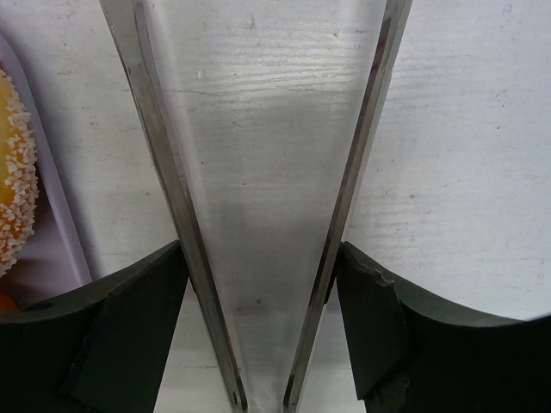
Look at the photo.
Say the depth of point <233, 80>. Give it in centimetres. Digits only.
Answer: 13.4
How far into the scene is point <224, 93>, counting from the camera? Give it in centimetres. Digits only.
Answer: 13.6
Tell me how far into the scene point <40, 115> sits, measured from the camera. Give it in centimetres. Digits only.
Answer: 14.0
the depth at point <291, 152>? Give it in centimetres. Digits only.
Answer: 14.1
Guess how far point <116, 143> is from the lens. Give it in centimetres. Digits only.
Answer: 14.3
